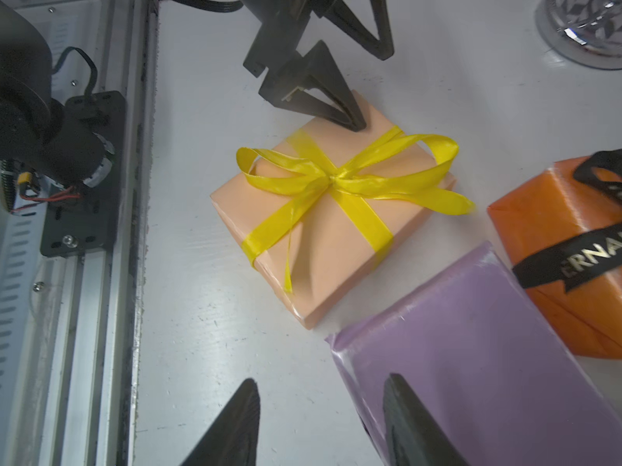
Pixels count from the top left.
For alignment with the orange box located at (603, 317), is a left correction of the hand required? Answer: No
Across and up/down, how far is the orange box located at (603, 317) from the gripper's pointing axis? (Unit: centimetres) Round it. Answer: Right: 21 centimetres, then down: 4 centimetres
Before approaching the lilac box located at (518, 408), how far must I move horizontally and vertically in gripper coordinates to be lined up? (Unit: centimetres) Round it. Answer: Right: 13 centimetres, then down: 7 centimetres
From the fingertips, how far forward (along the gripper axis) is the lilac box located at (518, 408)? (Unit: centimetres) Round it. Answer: 4 centimetres
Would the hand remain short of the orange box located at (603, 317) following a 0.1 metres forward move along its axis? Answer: No
